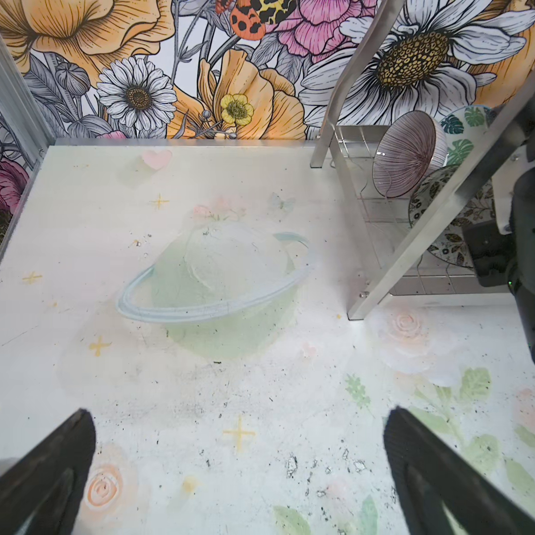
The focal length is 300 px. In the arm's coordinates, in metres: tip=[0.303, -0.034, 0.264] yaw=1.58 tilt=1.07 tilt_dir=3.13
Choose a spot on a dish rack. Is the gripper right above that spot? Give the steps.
Dish rack: pixel (429, 286)
Spot straight below the gripper: (230, 463)
Error right in the picture ≈ 0.272 m
Error up in the picture ≈ 0.190 m
Picture right, in the arm's axes = (cos(yaw), sin(yaw)) = (cos(1.58), sin(1.58)) = (-0.009, 1.000)
Picture up, in the arm's axes = (-sin(yaw), cos(yaw)) = (-1.000, -0.009)
Move = error right × picture right + error up × picture up = 0.272 × (-0.009, 1.000) + 0.190 × (-1.000, -0.009) = (-0.192, 0.270) m
New position = tip + move = (0.303, -0.034) + (-0.192, 0.270) = (0.111, 0.236) m
Length of the move = √((-0.192)² + 0.270²) = 0.331 m
Lined up (within 0.02 m)? 0.331 ≥ 0.02, so no
